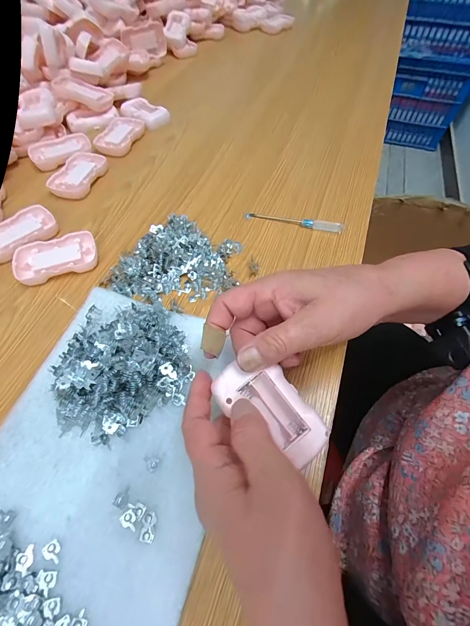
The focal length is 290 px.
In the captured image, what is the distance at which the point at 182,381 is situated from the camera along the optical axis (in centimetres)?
25.8

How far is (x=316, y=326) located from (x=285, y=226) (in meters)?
0.227

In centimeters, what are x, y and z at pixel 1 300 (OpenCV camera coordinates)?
(-25.7, -1.4, 32.5)

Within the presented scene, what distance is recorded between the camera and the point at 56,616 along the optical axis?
0.187 m

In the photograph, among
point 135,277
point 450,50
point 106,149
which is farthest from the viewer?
point 450,50

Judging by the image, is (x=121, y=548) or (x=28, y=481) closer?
(x=121, y=548)

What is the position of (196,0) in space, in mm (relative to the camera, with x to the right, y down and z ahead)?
(-95, -772, 726)

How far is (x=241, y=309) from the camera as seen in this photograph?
0.734 feet

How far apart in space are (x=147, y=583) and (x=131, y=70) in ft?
2.667

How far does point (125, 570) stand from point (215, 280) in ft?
0.838

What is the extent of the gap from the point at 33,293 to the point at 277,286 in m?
0.279

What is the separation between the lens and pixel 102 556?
0.202 metres

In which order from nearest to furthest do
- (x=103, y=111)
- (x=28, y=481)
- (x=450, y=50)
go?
(x=28, y=481) < (x=103, y=111) < (x=450, y=50)

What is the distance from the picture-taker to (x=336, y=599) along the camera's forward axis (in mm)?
131

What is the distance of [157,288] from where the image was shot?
0.325 metres

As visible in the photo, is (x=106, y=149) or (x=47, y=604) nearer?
(x=47, y=604)

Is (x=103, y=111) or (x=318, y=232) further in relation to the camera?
(x=103, y=111)

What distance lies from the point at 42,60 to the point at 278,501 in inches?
27.76

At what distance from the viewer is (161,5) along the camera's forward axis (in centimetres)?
67.0

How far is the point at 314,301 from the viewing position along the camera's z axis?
202 mm

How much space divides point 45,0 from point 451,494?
963 millimetres

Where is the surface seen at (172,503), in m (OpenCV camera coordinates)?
(-0.046, 0.141, 0.218)

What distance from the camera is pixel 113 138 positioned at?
47.2 cm
